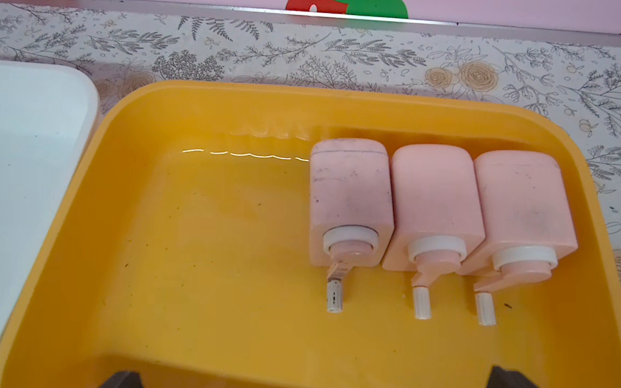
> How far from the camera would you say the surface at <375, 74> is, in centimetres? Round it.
Approx. 38 cm.
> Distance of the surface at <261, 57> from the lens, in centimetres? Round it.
Approx. 40 cm.
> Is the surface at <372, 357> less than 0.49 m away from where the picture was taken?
Yes.
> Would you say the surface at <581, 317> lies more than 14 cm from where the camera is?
Yes.
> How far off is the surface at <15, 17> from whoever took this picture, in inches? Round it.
Approx. 17 in.
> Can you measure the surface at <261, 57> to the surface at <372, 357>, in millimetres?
Approx. 301 mm.
